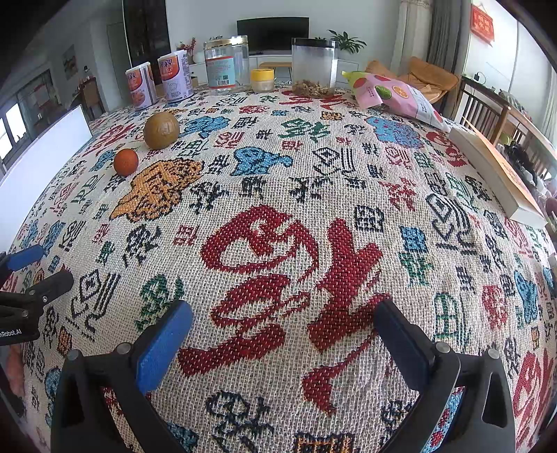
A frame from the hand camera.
Determine the additional camera distance of point (305, 83) over point (340, 232).
A. 26.7 centimeters
B. 16.8 centimeters
C. 42.4 centimeters
D. 10.6 centimeters
B. 16.8 centimeters
Checking: how far is point (426, 285) from my camera right now?
A. 25.2 centimeters
B. 11.5 centimeters
B. 11.5 centimeters
How far is the pink snack bag @ (400, 96) from me, looking through this camera?
A. 5.3 centimeters
B. 11.7 centimeters
C. 25.8 centimeters
D. 56.7 centimeters
C. 25.8 centimeters
For this photo, is point (164, 326) or point (281, 118) closer to the camera?
A. point (281, 118)
B. point (164, 326)
B. point (164, 326)
